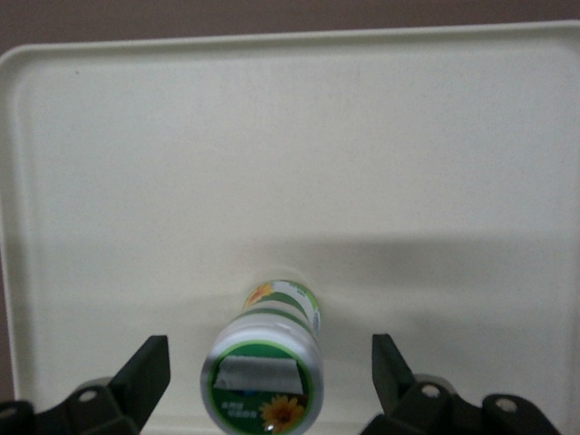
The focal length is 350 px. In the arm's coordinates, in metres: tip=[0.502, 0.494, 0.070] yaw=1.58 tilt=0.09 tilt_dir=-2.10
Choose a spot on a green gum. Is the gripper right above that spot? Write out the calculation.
Green gum: pixel (265, 367)
Going straight down, the gripper lands at: (272, 337)
Offset right in the picture ~ -0.001 m
Offset up in the picture ~ -0.008 m
Picture right, in the arm's axes = (cos(yaw), sin(yaw)) = (cos(1.58), sin(1.58)) = (-0.009, 1.000)
Picture up, in the arm's axes = (-sin(yaw), cos(yaw)) = (-1.000, -0.009)
Move = offset right * picture right + offset up * picture up = -0.001 * (-0.009, 1.000) + (-0.008) * (-1.000, -0.009) = (0.008, -0.001) m
New position = tip + move = (0.502, 0.494) + (0.008, -0.001) = (0.510, 0.493) m
Distance to move = sqrt(0.008**2 + (-0.001)**2) = 0.008 m
Lined up (within 0.02 m)? 0.008 < 0.02, so yes
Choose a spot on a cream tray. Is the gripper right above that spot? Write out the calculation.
Cream tray: pixel (362, 153)
Going straight down, the gripper lands at: (272, 337)
Offset right in the picture ~ 0.049 m
Offset up in the picture ~ 0.087 m
Picture right, in the arm's axes = (cos(yaw), sin(yaw)) = (cos(1.58), sin(1.58)) = (-0.009, 1.000)
Picture up, in the arm's axes = (-sin(yaw), cos(yaw)) = (-1.000, -0.009)
Move = offset right * picture right + offset up * picture up = 0.049 * (-0.009, 1.000) + 0.087 * (-1.000, -0.009) = (-0.087, 0.048) m
New position = tip + move = (0.502, 0.494) + (-0.087, 0.048) = (0.415, 0.542) m
Distance to move = sqrt((-0.087)**2 + 0.048**2) = 0.099 m
Lined up (within 0.02 m)? 0.099 >= 0.02, so no
